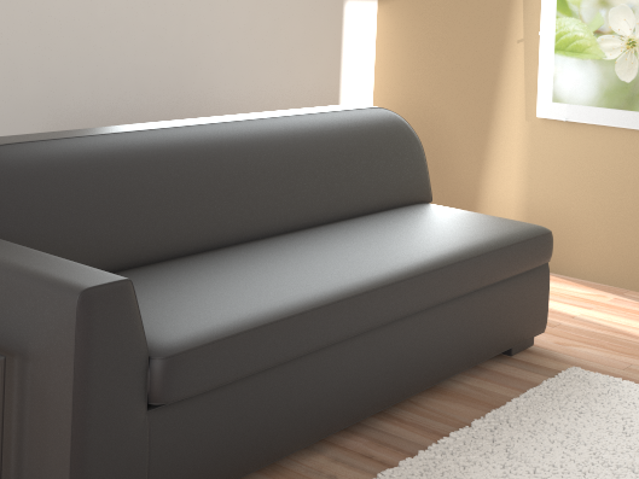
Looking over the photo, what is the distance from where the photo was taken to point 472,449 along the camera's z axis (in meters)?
3.19

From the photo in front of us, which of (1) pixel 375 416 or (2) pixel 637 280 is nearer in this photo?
(1) pixel 375 416

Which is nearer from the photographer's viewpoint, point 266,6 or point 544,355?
point 544,355

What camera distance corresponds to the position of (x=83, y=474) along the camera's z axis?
8.20ft

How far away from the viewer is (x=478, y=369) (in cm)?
392

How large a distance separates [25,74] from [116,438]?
1.95m

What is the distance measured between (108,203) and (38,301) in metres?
0.75

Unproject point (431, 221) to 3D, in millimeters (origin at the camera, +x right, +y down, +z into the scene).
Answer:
(417, -67, 4001)

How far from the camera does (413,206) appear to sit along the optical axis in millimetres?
4252

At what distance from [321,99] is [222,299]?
8.63ft

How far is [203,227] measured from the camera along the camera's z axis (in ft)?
11.3

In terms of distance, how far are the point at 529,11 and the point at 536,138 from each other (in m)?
0.62

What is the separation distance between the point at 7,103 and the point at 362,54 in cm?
218

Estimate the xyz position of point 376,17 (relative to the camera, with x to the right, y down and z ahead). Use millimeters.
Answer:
(304, -1188, 5654)

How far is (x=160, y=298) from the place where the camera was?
2.95 m

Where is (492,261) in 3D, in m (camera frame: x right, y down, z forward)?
(0.59, 0.07, 3.70)

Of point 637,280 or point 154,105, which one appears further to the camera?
point 637,280

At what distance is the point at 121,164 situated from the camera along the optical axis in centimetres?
328

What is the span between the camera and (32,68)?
4.06 m

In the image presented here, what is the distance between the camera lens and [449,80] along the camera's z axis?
5.43 metres

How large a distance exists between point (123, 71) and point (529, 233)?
1.78 m

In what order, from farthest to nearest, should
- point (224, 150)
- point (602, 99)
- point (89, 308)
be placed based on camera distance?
1. point (602, 99)
2. point (224, 150)
3. point (89, 308)

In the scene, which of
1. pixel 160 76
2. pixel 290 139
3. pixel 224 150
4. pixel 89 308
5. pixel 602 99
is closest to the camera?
pixel 89 308
